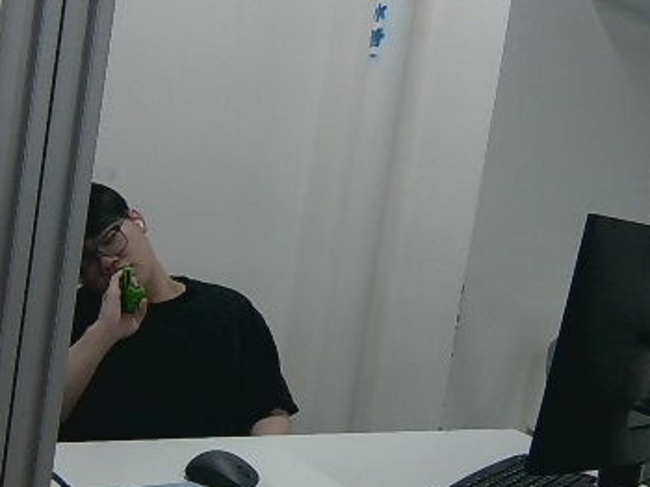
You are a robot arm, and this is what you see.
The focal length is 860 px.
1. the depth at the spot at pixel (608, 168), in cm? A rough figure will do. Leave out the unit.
263
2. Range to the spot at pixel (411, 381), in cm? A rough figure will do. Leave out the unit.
246
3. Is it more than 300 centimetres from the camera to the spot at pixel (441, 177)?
No
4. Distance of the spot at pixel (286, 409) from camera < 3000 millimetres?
Yes
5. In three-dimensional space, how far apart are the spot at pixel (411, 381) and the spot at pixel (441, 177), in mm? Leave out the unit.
591
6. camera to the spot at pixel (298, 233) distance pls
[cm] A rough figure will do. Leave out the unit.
274
